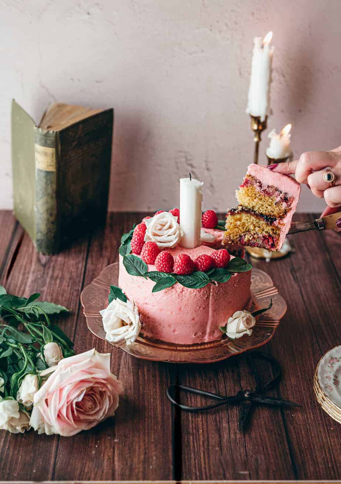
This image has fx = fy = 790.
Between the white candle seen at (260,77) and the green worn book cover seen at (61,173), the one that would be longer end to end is the green worn book cover.
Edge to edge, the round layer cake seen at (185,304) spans 166 millimeters.
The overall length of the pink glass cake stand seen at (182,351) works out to 273 millimeters.
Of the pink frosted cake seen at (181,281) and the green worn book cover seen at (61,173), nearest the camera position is the pink frosted cake.
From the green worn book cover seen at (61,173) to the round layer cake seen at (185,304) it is 401 millimeters.
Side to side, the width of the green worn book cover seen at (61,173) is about 171 millimeters.
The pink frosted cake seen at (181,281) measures 187 millimeters across.
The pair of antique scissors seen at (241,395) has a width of 101 millimeters.
